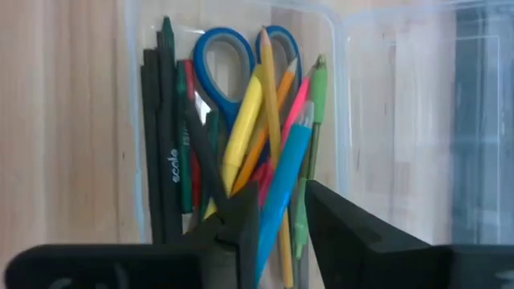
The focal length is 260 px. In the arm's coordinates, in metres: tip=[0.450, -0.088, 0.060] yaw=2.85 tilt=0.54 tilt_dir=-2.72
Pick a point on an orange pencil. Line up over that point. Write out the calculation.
Orange pencil: at (252, 157)
Going straight down, the gripper lands at: (237, 174)
Offset right in the picture ≈ 0.009 m
Offset up in the picture ≈ 0.010 m
Picture right, in the arm's axes = (cos(yaw), sin(yaw)) = (cos(2.85), sin(2.85)) = (-0.958, 0.287)
Picture up, in the arm's axes = (-sin(yaw), cos(yaw)) = (-0.287, -0.958)
Move = offset right × picture right + offset up × picture up = 0.009 × (-0.958, 0.287) + 0.010 × (-0.287, -0.958) = (-0.011, -0.007) m
New position = tip + move = (0.450, -0.088) + (-0.011, -0.007) = (0.439, -0.095) m
Distance to move = √((-0.011)² + (-0.007)²) = 0.013 m
Lined up to begin with (within 0.02 m)? 0.013 < 0.02, so yes
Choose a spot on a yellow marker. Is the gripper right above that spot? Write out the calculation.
Yellow marker: at (252, 100)
Going straight down, the gripper lands at: (237, 174)
Offset right in the picture ≈ 0.008 m
Offset up in the picture ≈ 0.045 m
Picture right, in the arm's axes = (cos(yaw), sin(yaw)) = (cos(2.85), sin(2.85)) = (-0.958, 0.287)
Picture up, in the arm's axes = (-sin(yaw), cos(yaw)) = (-0.287, -0.958)
Move = offset right × picture right + offset up × picture up = 0.008 × (-0.958, 0.287) + 0.045 × (-0.287, -0.958) = (-0.021, -0.041) m
New position = tip + move = (0.450, -0.088) + (-0.021, -0.041) = (0.429, -0.129) m
Distance to move = √((-0.021)² + (-0.041)²) = 0.046 m
Lined up (within 0.02 m)? 0.046 ≥ 0.02, so no
